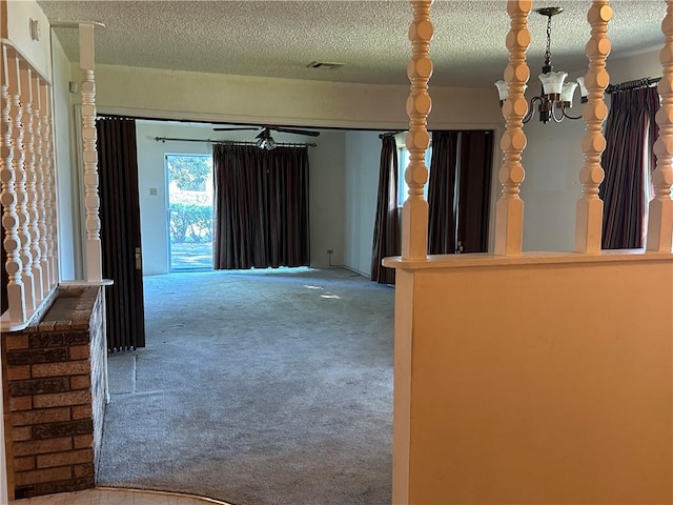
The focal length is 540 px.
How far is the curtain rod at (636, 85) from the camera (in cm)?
373.0
